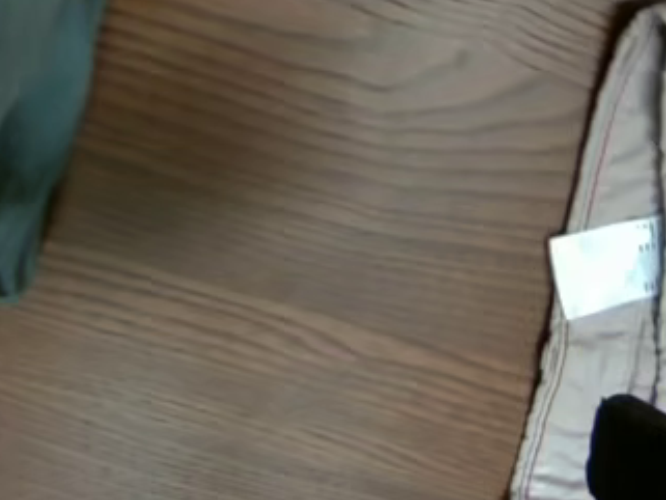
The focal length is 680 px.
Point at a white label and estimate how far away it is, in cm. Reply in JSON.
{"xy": [604, 258], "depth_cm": 28.3}
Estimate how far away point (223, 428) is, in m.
0.297
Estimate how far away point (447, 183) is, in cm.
27.3
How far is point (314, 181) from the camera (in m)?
0.271
